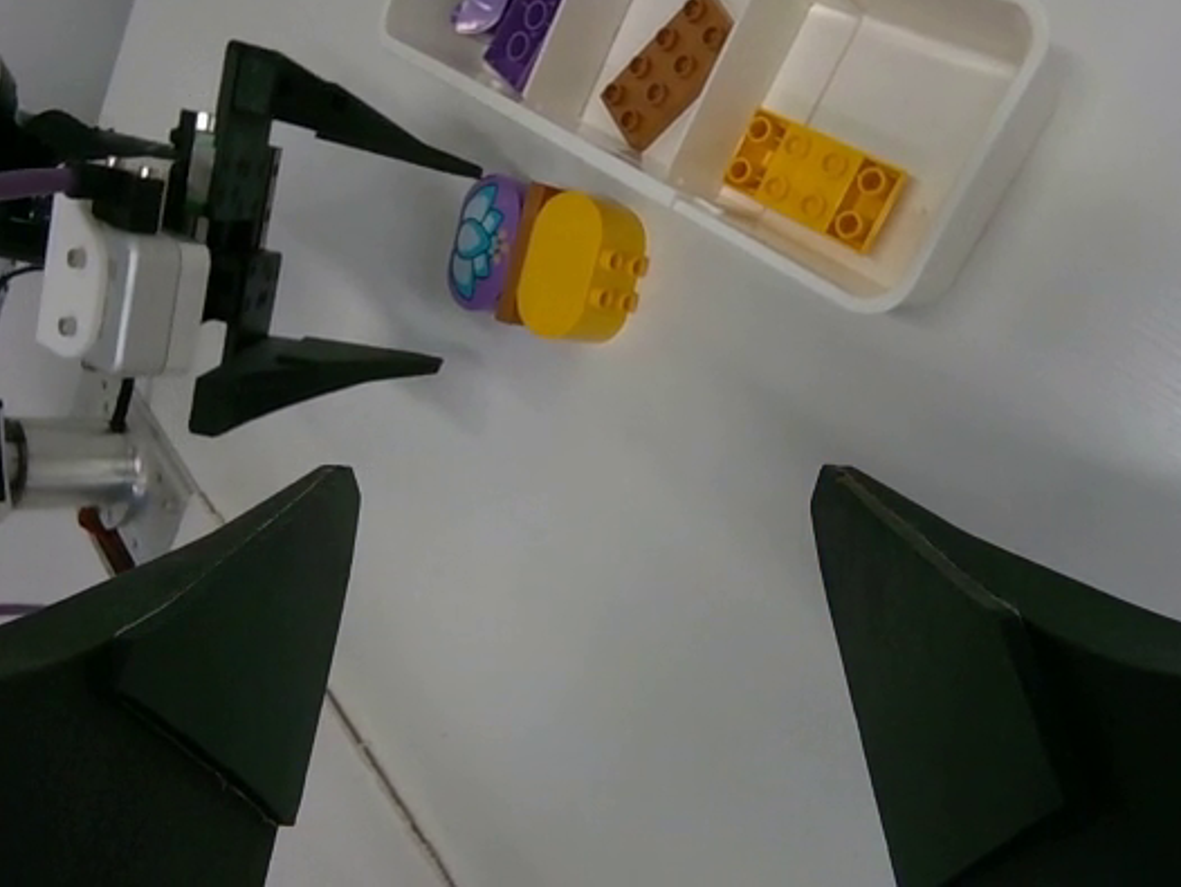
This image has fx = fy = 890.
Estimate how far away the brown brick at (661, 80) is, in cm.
35.6
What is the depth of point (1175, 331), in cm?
25.9
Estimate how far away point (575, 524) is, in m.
0.397
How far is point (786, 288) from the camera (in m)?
0.339
